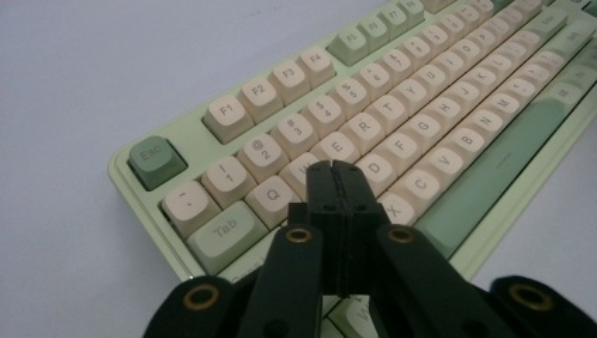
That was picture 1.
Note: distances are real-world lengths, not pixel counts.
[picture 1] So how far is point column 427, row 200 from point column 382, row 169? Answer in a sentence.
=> I get 22 millimeters.
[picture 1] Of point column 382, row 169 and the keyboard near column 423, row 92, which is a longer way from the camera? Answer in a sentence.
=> The keyboard near column 423, row 92, it's more distant.
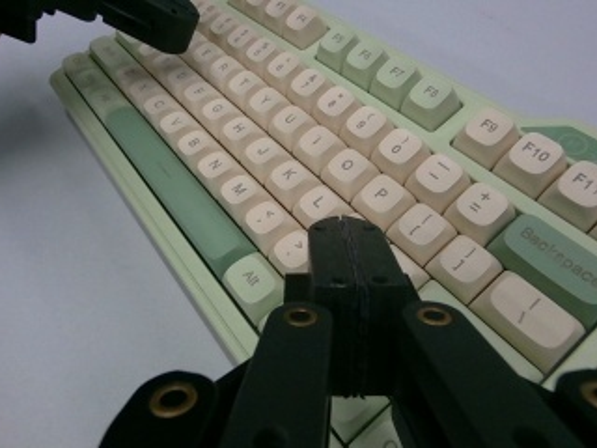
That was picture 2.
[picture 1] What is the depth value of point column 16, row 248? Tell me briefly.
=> About 136 millimeters from the camera.
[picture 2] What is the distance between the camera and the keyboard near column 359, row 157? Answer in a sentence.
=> The keyboard near column 359, row 157 sits about 162 millimeters away.
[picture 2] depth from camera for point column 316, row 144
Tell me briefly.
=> Approximately 170 millimeters.
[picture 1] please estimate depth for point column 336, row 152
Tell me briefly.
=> Maybe 133 millimeters.
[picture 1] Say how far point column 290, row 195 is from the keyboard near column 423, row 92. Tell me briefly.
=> About 90 millimeters apart.
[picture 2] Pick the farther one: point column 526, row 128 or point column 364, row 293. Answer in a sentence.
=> It would be point column 526, row 128.
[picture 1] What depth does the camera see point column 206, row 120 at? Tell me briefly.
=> About 140 millimeters.
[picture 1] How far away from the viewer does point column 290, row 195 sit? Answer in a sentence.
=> Point column 290, row 195 sits about 122 millimeters away.
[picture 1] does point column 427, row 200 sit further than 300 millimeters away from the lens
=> No.
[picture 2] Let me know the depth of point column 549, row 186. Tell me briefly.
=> Maybe 139 millimeters.
